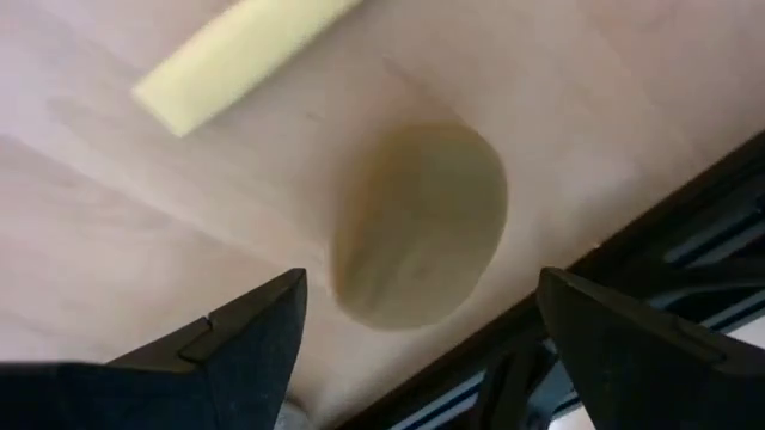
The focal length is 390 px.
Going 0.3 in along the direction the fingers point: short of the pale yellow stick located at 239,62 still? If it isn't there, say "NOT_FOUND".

yes

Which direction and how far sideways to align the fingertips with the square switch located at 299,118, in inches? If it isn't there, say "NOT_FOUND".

NOT_FOUND

